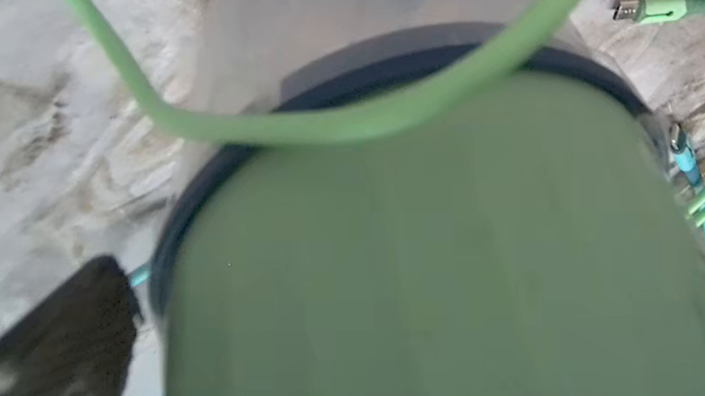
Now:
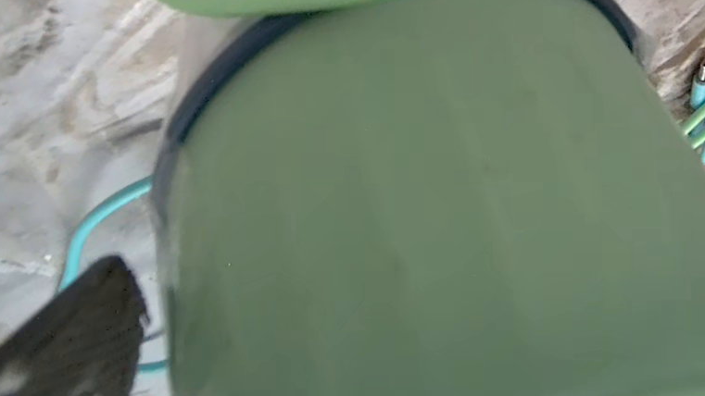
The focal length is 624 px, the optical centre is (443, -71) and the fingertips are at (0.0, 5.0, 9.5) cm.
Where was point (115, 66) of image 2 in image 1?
[125, 150]
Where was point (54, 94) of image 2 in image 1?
[70, 179]
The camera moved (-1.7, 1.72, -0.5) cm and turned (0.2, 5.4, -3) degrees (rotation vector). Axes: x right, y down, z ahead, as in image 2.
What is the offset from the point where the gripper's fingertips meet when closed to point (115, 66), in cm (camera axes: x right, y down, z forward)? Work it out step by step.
In image 1: (125, 150)
Lens distortion: small
Without the rotation = (125, 150) rotated by (-0.2, -5.4, 3) degrees = (34, 145)
Disparity in x = 34 − 115 = -81 px
Pixels from centre = 34 − 443 = -409 px
Depth = (focal length × move right − pixels from centre × move ahead) / disparity = (624 × (-1.7) − (-409) × (-0.5)) / (-81) = (-1060.8 − 204.5) / (-81) = -1265.3 / (-81) = 15.6 cm
Right of the camera ≈ -8.2 cm
Down from the camera ≈ 3.2 cm
Offset = (right, down, depth) − fingertips = (-8.2, 3.2, 15.6) − (0.0, 5.0, 9.5) = (-8.2, -1.8, 6.1) cm
Between the fingers? no
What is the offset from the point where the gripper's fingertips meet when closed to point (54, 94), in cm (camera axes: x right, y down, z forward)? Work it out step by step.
In image 1: (70, 179)
Lens distortion: small
Without the rotation = (70, 179) rotated by (-0.2, -5.4, 3) degrees = (-29, 175)
Disparity in x = -29 − 54 = -83 px
Pixels from centre = -29 − 443 = -472 px
Depth = (focal length × move right − pixels from centre × move ahead) / disparity = (624 × (-1.7) − (-472) × (-0.5)) / (-83) = (-1060.8 − 236) / (-83) = -1296.8 / (-83) = 15.6 cm
Right of the camera ≈ -9.7 cm
Down from the camera ≈ 3.9 cm
Offset = (right, down, depth) − fingertips = (-9.7, 3.9, 15.6) − (0.0, 5.0, 9.5) = (-9.7, -1.1, 6.1) cm
Between the fingers? no
